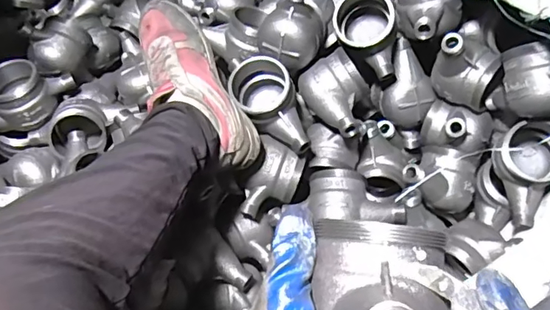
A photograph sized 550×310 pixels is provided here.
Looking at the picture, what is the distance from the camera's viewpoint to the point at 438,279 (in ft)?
0.870

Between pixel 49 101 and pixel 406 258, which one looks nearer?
pixel 406 258

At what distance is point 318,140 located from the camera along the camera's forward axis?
2.302ft

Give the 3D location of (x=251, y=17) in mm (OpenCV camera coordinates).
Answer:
(-34, -202, 746)

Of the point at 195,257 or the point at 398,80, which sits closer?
the point at 195,257

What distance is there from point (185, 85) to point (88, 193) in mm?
205

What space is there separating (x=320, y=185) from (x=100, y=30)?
1.538ft

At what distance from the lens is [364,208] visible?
2.115ft

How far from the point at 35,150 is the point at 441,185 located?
0.564 m

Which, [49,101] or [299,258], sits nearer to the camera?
[299,258]

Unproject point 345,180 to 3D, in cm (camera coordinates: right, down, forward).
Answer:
(9.1, 3.3, 65.4)

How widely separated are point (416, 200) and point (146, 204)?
37.8cm

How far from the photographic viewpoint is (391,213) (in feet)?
2.098

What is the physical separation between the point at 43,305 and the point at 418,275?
0.668ft

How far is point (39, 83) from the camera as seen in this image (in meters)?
0.707

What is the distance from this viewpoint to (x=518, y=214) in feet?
2.094

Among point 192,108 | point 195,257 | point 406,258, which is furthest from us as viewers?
point 195,257

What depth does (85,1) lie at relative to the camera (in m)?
0.910

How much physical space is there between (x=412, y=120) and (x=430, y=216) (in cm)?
13.5

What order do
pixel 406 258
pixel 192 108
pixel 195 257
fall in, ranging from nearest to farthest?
pixel 406 258 → pixel 192 108 → pixel 195 257

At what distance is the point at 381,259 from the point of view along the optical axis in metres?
0.265

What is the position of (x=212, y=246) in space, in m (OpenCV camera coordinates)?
(-0.078, 0.113, 0.630)

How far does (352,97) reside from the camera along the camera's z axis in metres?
0.668
